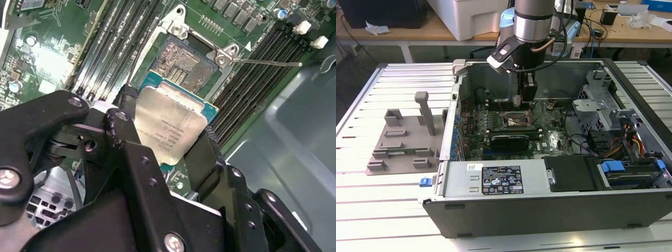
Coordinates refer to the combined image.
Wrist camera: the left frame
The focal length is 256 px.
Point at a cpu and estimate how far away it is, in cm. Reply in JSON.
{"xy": [171, 125], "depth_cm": 14.7}
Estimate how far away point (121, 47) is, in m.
0.216
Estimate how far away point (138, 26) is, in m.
0.208
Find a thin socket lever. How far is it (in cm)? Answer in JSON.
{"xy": [265, 62], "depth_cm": 22.0}
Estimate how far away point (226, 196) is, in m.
0.105
